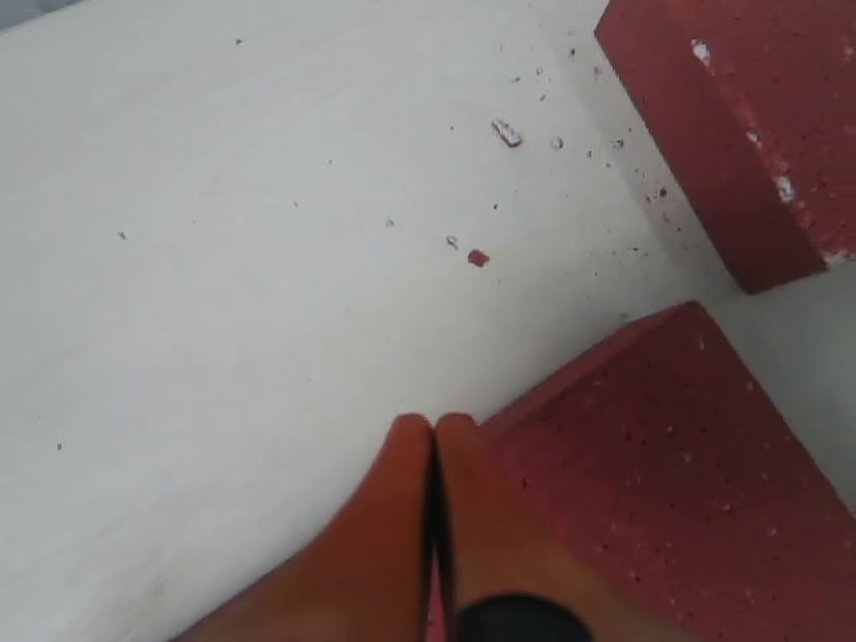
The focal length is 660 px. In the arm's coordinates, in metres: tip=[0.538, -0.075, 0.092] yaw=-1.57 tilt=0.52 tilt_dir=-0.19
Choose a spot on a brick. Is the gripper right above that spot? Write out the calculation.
Brick: at (741, 87)
Spot straight below the gripper: (394, 431)
Offset right in the image ~ 0.104 m
Offset up in the image ~ 0.108 m
Image right, in the arm's axes = (cos(yaw), sin(yaw)) = (cos(-1.57), sin(-1.57)) = (0.001, -1.000)
Image up, in the arm's axes = (-sin(yaw), cos(yaw)) = (1.000, 0.001)
Move = offset right * image right + offset up * image up = 0.104 * (0.001, -1.000) + 0.108 * (1.000, 0.001) = (0.108, -0.104) m
Goal = tip + move = (0.538, -0.075) + (0.108, -0.104) = (0.646, -0.179) m
Distance to move = sqrt(0.108**2 + (-0.104)**2) = 0.150 m
Lined up (within 0.02 m)? 0.150 >= 0.02, so no
